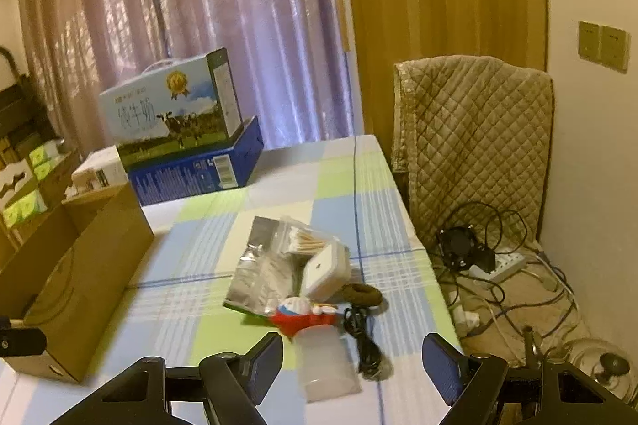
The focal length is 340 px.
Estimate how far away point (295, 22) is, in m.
1.261
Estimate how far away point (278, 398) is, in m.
0.332
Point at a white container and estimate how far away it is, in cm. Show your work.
Pixel: (326, 373)
Opposite edges: (297, 368), (348, 356)
Size in pixels = √((348 − 297)² + (368 − 356)²) = 52 px
True size ≈ 5.5 cm
Depth = focal length × true size / size in pixels = 340 × 5.5 / 52 = 36.0 cm
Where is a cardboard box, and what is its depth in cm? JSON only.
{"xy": [65, 280], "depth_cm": 34.1}
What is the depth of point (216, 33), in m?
1.275
